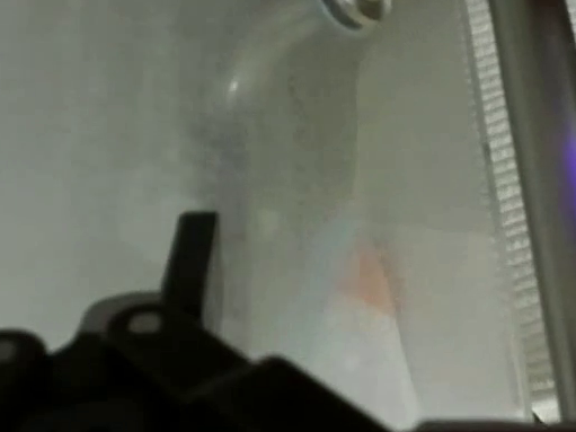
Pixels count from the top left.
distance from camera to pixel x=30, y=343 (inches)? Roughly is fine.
About 4 in.

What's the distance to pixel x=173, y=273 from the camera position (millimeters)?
About 134 mm.

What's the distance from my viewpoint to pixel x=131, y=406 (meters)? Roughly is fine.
About 0.11 m.

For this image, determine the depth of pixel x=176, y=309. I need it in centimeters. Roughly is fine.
About 12 cm.

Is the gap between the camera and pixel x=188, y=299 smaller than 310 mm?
Yes.

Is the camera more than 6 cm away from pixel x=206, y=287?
Yes.

